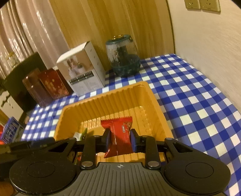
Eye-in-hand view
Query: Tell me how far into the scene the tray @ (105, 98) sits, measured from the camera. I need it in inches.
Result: The tray @ (105, 98) sits about 12.3 inches away.
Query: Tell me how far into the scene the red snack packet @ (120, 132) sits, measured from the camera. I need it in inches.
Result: The red snack packet @ (120, 132) sits about 5.3 inches away.
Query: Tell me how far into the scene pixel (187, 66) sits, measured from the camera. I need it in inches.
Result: Pixel (187, 66) sits about 15.6 inches away.
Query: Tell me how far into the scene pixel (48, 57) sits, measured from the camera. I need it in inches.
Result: Pixel (48, 57) sits about 46.6 inches away.
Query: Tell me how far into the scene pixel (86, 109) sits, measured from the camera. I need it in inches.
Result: Pixel (86, 109) sits about 13.0 inches away.
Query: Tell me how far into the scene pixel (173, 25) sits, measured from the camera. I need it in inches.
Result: Pixel (173, 25) sits about 15.9 inches away.
